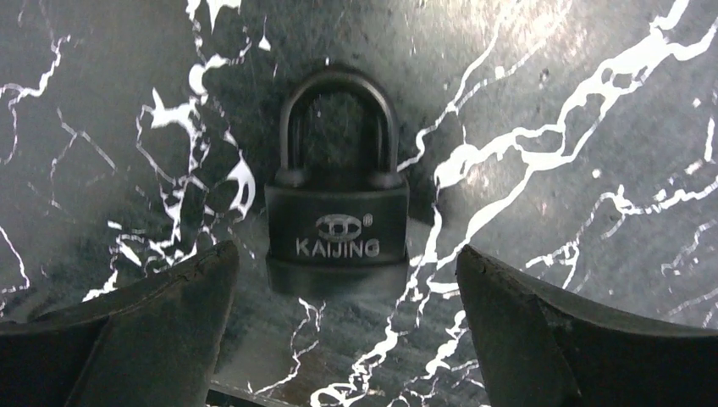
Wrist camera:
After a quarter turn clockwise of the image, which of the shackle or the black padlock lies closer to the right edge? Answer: The shackle
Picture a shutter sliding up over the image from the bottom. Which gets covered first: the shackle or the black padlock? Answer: The black padlock
